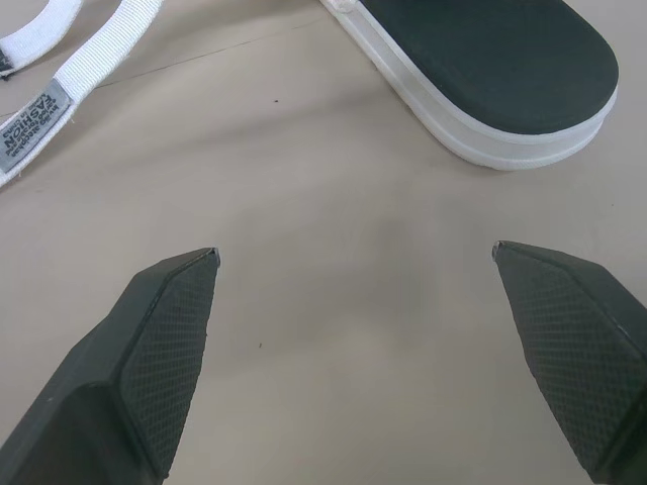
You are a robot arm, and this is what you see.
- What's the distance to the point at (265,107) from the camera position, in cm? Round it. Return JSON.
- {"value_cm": 17}
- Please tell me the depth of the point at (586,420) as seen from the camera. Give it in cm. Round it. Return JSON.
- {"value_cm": 7}
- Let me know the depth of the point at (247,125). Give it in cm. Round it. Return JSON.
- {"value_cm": 17}
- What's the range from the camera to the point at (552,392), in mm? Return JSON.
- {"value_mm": 78}
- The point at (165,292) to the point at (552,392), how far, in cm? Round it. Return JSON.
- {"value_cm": 8}
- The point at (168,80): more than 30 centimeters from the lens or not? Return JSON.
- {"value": false}
